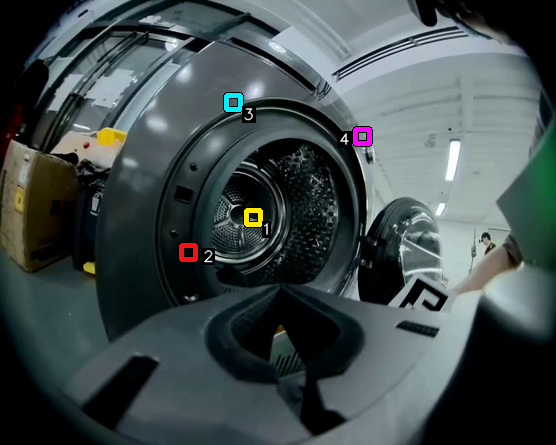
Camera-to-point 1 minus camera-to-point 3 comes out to 55 centimetres.
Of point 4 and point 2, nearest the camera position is point 2.
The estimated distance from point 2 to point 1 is 55 centimetres.
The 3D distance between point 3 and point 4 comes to 39 centimetres.
